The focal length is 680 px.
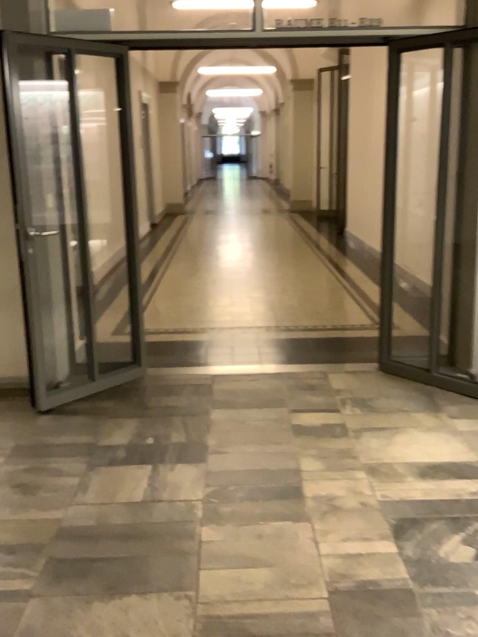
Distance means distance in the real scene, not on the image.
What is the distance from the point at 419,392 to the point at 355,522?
1.57 metres

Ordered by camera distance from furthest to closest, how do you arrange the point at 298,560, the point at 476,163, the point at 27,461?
the point at 476,163
the point at 27,461
the point at 298,560

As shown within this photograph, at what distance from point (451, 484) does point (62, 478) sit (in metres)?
1.76

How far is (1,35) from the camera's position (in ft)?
12.1

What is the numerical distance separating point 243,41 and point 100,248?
1.66 m

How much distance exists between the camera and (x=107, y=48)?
13.1ft

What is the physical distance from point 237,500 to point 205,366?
1723mm

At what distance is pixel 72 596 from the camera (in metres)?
2.40

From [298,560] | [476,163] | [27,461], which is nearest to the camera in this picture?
[298,560]

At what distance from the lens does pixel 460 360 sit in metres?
4.46

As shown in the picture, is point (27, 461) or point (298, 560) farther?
point (27, 461)

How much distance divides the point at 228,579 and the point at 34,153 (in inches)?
102

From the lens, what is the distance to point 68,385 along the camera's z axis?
4250 millimetres

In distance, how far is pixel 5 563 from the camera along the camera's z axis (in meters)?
2.58

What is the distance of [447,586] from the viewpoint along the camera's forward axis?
2393 mm

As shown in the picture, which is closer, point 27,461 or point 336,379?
point 27,461

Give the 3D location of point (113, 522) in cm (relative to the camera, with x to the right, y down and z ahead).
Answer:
(-51, 83, 282)

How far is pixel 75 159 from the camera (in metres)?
3.99

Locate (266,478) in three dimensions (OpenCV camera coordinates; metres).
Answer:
(0.13, 0.73, 3.17)

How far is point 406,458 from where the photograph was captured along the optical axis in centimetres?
332

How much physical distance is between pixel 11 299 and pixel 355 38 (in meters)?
2.69

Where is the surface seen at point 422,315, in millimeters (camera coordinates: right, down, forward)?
(1305, -20, 4861)
